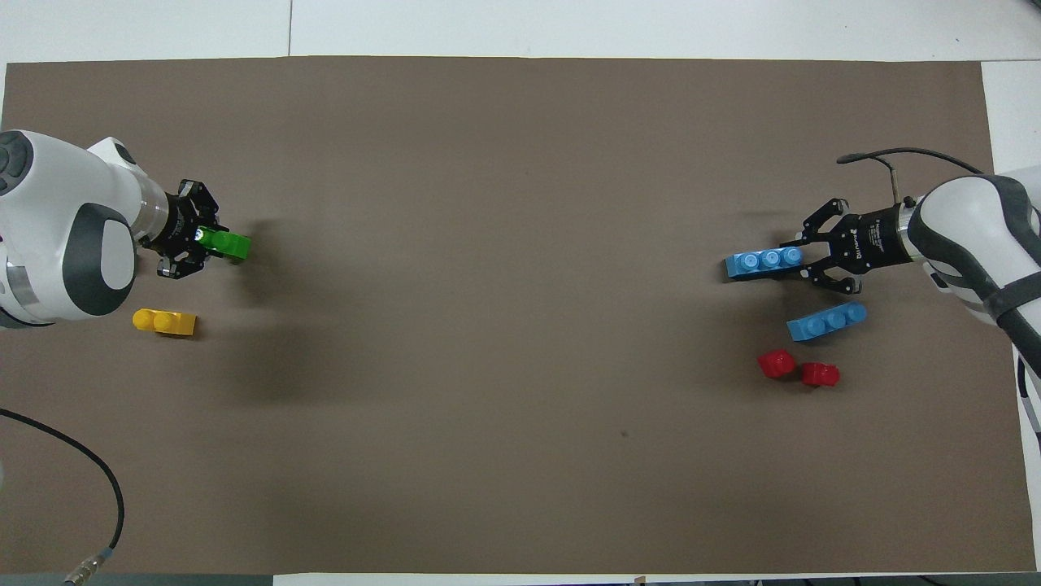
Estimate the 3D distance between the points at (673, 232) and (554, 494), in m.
0.439
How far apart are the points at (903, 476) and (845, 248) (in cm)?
35.8
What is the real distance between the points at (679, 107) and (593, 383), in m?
0.458
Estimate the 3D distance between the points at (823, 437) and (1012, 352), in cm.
31.9
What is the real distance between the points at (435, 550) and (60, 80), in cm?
96.5
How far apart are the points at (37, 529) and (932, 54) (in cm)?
156.0
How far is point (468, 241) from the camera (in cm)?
87.2
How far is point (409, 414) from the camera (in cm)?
84.1
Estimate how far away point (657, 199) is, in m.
0.877
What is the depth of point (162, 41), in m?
0.913
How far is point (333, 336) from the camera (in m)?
0.849
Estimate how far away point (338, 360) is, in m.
0.849
